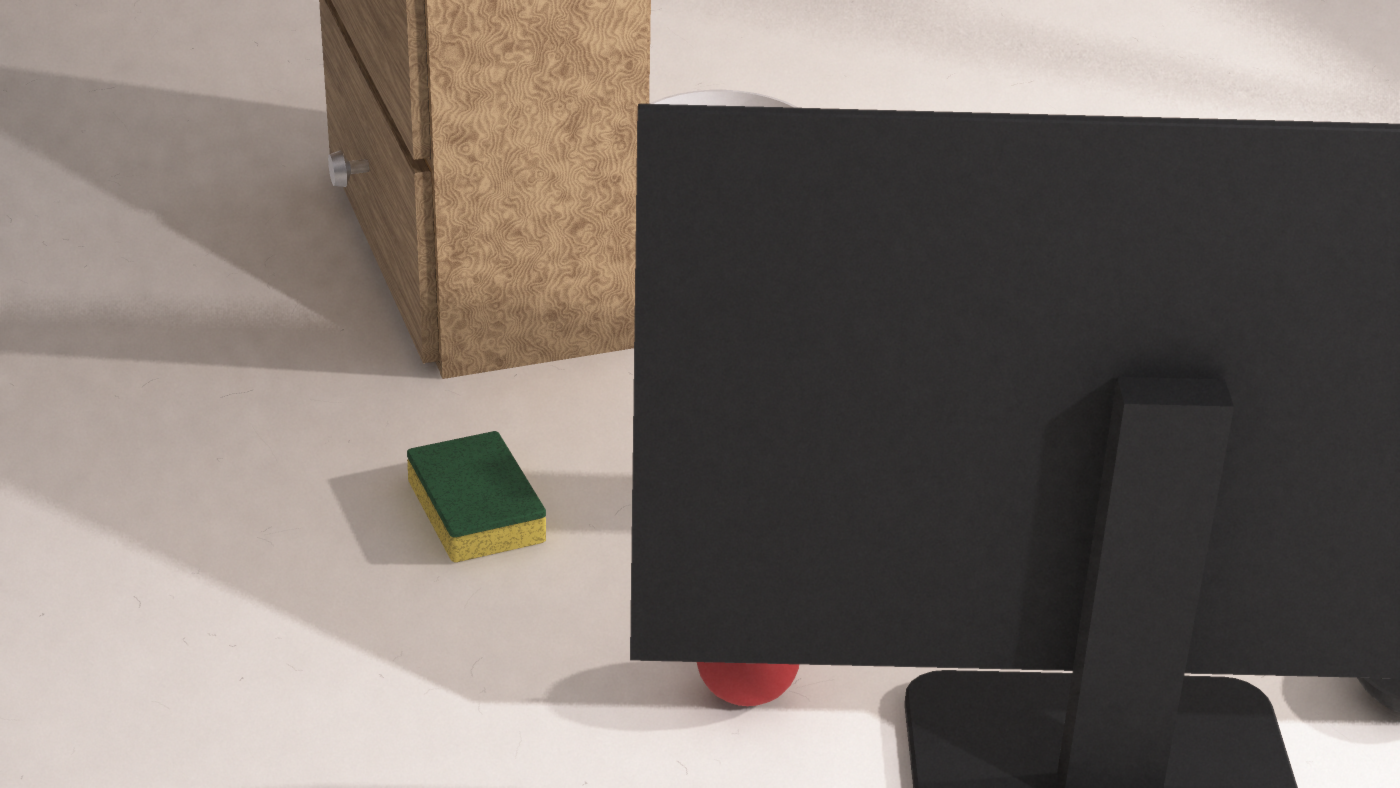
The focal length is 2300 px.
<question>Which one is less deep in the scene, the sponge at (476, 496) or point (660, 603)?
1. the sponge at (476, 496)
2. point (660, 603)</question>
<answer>2</answer>
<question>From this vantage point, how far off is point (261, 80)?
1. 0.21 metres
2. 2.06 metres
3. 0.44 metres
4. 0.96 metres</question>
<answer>2</answer>
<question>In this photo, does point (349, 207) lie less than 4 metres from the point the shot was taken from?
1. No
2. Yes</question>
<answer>2</answer>
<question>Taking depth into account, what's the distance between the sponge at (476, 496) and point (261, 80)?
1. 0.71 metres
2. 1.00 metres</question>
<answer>1</answer>
